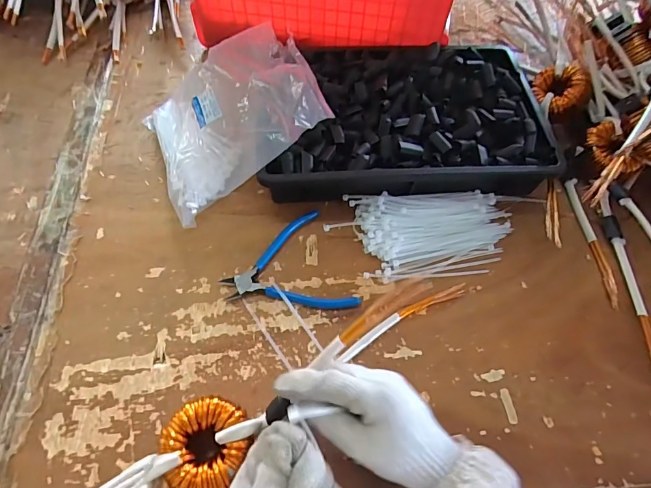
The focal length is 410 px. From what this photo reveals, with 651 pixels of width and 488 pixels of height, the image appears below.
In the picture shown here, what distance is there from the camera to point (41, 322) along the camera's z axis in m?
0.431

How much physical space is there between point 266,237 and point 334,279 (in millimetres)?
97

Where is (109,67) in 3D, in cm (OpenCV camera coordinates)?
(-33.7, -27.5, 64.5)

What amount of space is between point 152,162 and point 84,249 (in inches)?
5.63

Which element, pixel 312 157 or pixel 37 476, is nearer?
pixel 37 476

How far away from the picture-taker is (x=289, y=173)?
0.479 meters

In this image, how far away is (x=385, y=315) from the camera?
449mm

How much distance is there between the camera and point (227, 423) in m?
0.348

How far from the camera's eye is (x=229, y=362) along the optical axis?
0.420 meters

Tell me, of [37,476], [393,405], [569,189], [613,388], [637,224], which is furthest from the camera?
[569,189]

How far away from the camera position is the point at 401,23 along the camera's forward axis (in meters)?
0.589

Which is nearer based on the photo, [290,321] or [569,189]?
[290,321]

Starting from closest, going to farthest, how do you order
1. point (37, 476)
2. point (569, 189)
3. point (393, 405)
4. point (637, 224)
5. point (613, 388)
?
point (393, 405), point (37, 476), point (613, 388), point (637, 224), point (569, 189)

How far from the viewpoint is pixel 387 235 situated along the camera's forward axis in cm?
48.6

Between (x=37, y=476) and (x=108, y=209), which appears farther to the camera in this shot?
(x=108, y=209)

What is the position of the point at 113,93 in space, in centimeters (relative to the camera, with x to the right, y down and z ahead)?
(-31.6, -22.5, 61.5)

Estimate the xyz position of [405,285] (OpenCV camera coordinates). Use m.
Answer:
(0.092, 0.048, 0.472)

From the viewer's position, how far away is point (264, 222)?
507 mm

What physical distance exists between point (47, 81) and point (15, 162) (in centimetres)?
16.0

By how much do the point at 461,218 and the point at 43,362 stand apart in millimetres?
482

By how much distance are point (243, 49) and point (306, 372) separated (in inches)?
16.04

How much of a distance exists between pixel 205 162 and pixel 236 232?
0.090 metres

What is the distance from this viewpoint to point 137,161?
0.552 metres
